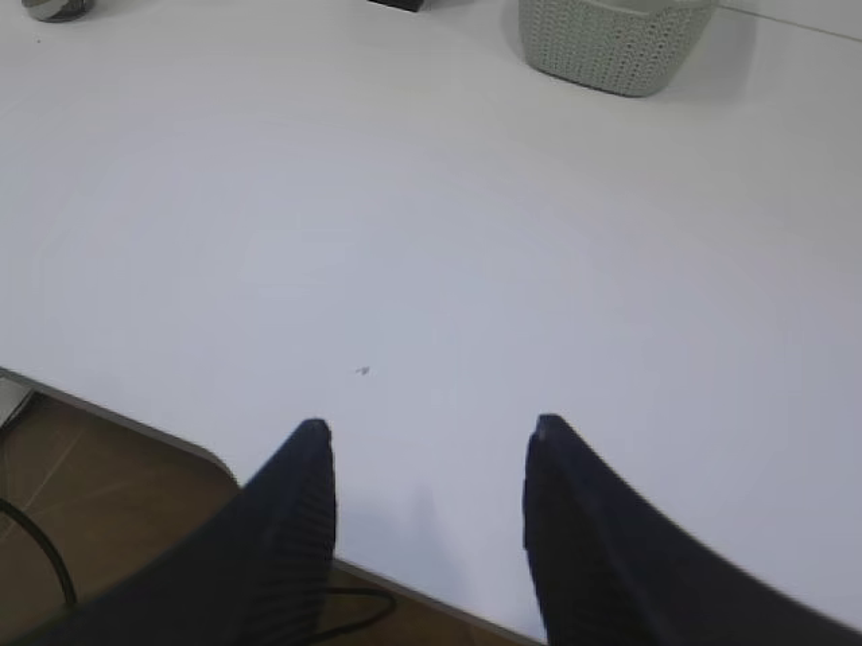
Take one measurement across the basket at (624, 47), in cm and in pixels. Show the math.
Actual size ≈ 12.7 cm
Edges: (524, 48), (691, 48)
Apparent size = 691 − 524 = 167 px
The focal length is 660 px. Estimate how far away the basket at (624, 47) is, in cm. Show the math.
Depth = focal length × actual size ÷ apparent size = 660 × 12.7 ÷ 167 = 50.2 cm
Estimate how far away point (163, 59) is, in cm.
53.2
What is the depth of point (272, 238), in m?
0.427
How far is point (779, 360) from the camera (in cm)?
39.1
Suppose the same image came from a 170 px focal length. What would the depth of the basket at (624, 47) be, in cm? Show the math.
Depth = focal length × actual size ÷ apparent size = 170 × 12.7 ÷ 167 = 12.9 cm
